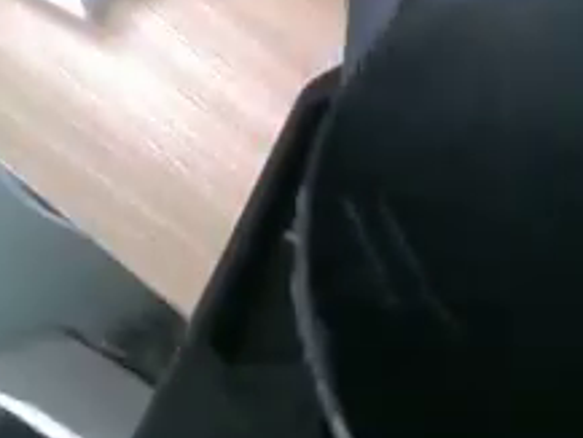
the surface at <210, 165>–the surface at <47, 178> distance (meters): 0.098
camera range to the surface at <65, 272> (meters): 1.286
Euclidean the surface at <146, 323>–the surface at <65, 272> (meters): 0.140
